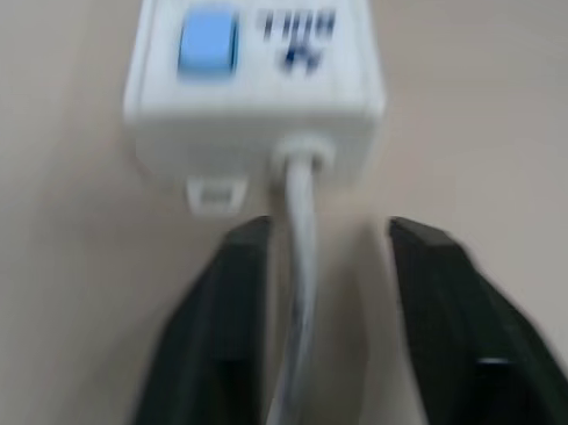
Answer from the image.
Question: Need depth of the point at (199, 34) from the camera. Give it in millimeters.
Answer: 109

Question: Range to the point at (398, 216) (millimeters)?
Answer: 114

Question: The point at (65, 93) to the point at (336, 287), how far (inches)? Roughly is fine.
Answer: 4

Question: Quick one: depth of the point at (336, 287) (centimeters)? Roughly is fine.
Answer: 11

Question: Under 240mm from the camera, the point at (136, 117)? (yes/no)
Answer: yes

